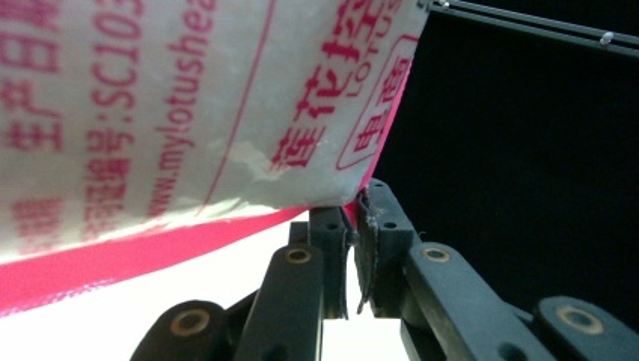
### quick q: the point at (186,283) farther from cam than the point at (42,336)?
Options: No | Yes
Yes

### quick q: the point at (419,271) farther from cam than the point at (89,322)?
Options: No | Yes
No

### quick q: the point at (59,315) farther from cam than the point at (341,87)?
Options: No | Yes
Yes

